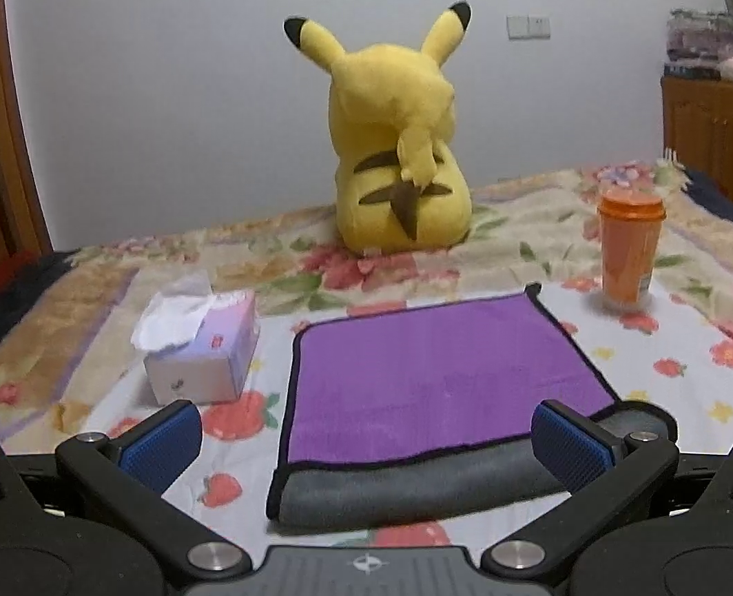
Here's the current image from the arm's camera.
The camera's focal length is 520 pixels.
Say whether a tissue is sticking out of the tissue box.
Yes, it is

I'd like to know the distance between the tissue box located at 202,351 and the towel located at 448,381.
23.8 cm.

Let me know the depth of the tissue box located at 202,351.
47.7 cm.

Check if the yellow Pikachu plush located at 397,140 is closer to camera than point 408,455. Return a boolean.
False

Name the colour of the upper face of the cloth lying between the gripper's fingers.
Purple

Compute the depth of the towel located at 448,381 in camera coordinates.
48.1 cm.

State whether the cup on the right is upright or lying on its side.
Upright

